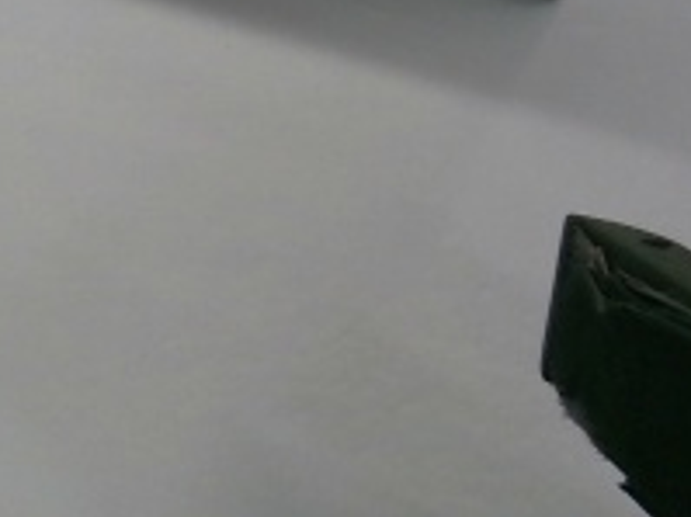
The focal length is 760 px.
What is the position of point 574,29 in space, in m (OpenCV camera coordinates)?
(0.064, -0.066, 0.229)

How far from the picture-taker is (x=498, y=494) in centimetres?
16.4

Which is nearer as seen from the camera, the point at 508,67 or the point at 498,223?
the point at 498,223

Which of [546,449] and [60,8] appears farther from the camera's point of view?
[60,8]

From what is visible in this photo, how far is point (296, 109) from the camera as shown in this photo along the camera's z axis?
21.2 centimetres

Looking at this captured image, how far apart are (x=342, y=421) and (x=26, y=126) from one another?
122 mm

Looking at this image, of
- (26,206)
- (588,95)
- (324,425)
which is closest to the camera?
(324,425)

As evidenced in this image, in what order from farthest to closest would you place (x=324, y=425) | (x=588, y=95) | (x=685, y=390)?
(x=588, y=95) > (x=324, y=425) > (x=685, y=390)

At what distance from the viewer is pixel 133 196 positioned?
195mm

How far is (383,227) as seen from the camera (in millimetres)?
194

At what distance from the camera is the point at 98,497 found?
15.7cm

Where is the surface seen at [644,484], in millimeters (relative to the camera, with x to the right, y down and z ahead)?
(30, 23, 87)

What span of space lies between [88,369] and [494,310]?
0.095 meters

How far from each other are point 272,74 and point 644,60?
10.2 centimetres

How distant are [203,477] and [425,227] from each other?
0.081 m

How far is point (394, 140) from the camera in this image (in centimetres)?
20.7

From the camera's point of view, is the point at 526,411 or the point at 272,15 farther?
the point at 272,15

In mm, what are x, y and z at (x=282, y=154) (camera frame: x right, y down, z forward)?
(-17, -28, 204)

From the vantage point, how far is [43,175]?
197mm

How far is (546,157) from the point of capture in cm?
20.6

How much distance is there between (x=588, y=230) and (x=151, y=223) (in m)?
0.124

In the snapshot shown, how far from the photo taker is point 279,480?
6.35 inches
